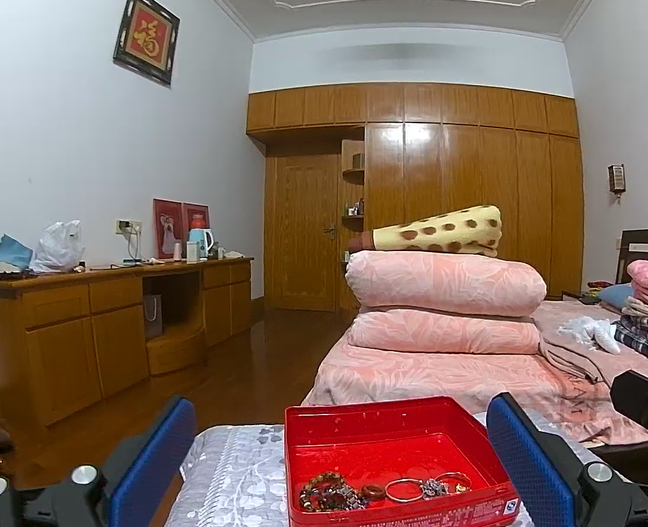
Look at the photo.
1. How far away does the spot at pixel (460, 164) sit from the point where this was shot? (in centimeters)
around 328.4 centimeters
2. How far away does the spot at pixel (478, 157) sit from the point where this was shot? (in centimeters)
around 323.8 centimeters
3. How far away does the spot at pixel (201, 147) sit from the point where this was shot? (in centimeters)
around 298.7 centimeters
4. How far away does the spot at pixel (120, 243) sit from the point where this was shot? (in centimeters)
around 211.6 centimeters
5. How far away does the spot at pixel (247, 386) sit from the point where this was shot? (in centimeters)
around 186.7 centimeters
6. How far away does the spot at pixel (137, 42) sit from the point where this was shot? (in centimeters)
around 198.8 centimeters
